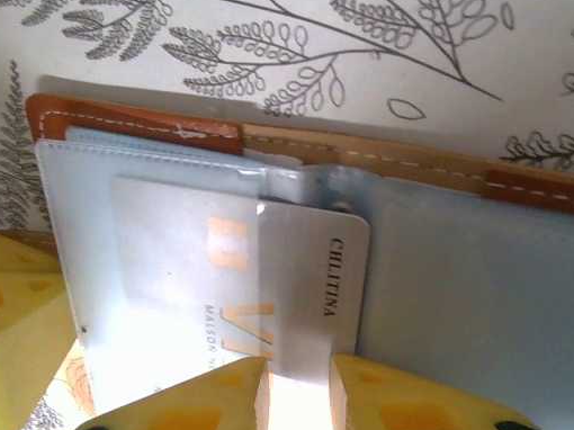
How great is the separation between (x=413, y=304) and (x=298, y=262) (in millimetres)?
23

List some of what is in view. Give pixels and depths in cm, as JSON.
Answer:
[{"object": "card", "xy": [304, 275], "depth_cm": 8.6}]

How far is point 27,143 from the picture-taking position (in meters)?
0.116

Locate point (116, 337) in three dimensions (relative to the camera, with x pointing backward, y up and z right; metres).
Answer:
(-0.114, -0.031, -0.044)

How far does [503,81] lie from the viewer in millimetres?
67

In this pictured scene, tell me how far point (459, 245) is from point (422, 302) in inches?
0.52

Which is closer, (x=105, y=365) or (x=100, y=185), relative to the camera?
(x=100, y=185)

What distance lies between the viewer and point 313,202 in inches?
3.20

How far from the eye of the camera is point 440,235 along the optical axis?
7.4 centimetres

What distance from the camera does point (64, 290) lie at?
4.38 inches

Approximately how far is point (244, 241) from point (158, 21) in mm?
47

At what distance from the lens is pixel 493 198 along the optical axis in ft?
0.234

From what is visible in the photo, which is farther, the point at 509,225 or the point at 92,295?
the point at 92,295

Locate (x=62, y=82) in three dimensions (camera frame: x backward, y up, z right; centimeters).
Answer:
(-10.3, 3.1, -5.3)

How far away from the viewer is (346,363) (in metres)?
0.085

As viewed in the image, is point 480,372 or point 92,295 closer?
point 480,372

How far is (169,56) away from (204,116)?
0.045ft

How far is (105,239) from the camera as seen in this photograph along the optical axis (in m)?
0.102
